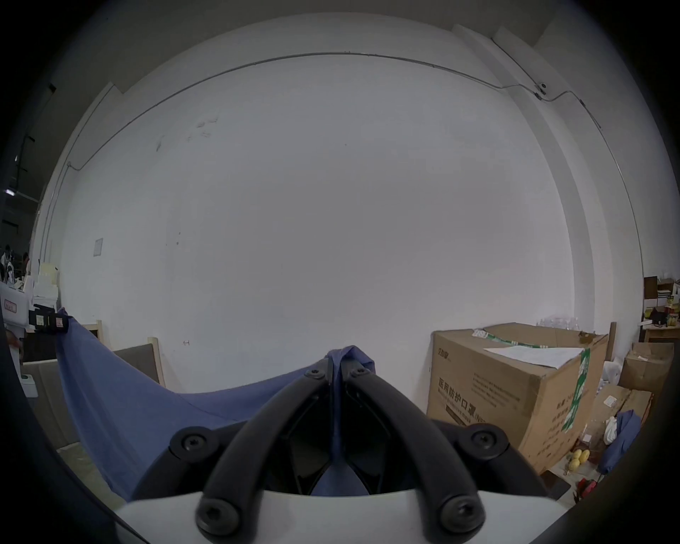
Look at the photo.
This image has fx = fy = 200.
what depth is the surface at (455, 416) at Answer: 504 mm
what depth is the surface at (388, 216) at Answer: 878 mm
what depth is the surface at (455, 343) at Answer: 614 mm
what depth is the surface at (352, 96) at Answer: 963 mm
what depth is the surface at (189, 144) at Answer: 944 mm
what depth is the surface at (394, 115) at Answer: 943 mm
